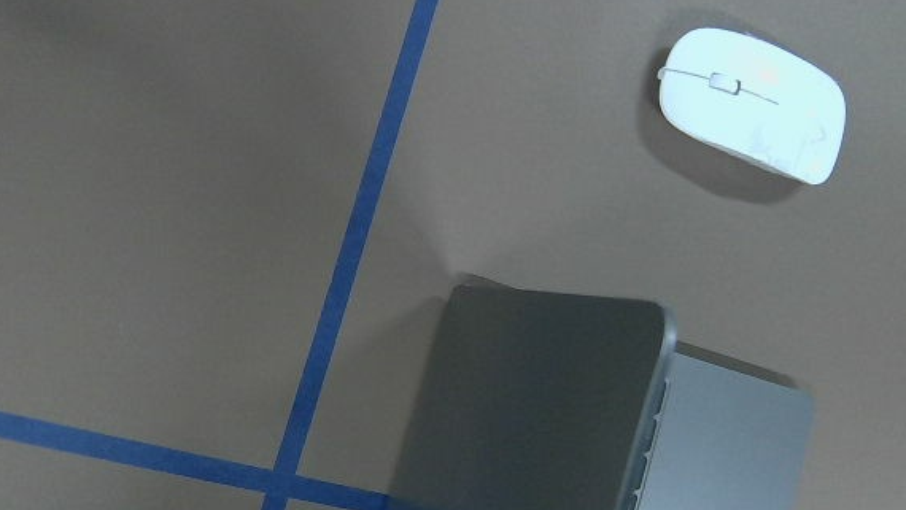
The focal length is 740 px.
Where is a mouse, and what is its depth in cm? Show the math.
Pixel: (743, 94)
Edges: (731, 153), (778, 46)
Span in pixels = sqrt((778 - 731)^2 + (153 - 46)^2) = 117 px
Physical span: about 6.0 cm
Depth = focal length * physical span / span in pixels = 740 * 6.0 / 117 = 37.9 cm
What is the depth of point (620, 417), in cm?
19.0
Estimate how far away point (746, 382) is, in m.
0.381
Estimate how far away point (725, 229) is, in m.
0.388
